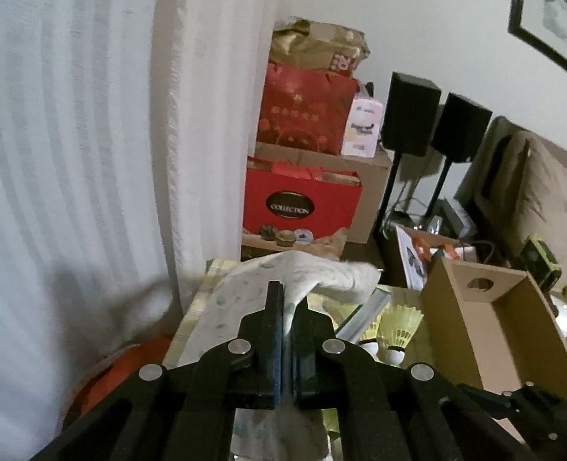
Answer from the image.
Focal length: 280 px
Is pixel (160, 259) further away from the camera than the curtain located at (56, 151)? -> yes
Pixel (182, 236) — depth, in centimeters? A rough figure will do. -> 38 centimeters
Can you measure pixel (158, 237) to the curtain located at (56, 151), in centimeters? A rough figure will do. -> 20 centimeters
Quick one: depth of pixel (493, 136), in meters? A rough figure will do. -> 0.93 meters
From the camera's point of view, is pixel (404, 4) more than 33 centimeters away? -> yes
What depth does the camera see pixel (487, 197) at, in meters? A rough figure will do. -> 0.99 meters
